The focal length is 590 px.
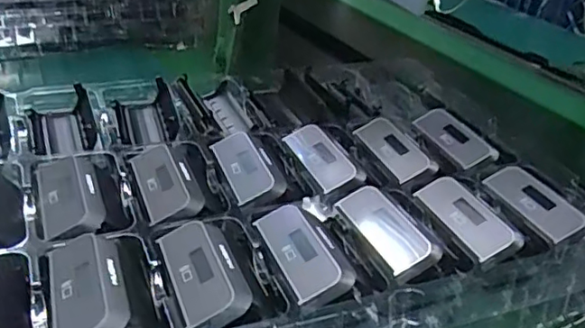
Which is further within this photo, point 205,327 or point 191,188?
point 191,188

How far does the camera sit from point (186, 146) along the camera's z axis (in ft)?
1.422

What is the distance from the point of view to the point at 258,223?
35.9cm

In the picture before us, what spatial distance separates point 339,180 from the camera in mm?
402

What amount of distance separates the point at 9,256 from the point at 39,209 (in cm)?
4.5

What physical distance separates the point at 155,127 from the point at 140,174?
0.333 ft

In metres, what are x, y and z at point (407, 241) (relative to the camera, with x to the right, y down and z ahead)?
(0.067, 0.045, 0.343)

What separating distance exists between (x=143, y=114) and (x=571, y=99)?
2.519ft

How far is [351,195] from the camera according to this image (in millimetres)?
390

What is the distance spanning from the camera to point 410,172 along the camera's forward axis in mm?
420

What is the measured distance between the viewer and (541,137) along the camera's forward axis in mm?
984

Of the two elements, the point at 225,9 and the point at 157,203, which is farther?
the point at 225,9

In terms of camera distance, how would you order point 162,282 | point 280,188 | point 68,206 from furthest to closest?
point 280,188 → point 68,206 → point 162,282

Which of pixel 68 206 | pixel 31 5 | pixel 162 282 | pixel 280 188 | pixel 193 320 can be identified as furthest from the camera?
pixel 31 5

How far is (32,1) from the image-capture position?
2.520 ft

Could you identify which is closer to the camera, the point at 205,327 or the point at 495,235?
the point at 205,327

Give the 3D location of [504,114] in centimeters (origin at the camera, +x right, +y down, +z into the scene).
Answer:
(36.6, -8.5, 102.1)

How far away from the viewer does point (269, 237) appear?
348 mm

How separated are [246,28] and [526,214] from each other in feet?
0.934

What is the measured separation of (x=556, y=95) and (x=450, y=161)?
64.4 cm

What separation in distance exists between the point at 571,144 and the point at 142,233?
82.3 cm

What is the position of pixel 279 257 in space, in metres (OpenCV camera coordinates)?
(-0.007, 0.053, 0.333)

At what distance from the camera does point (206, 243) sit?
32.2 cm
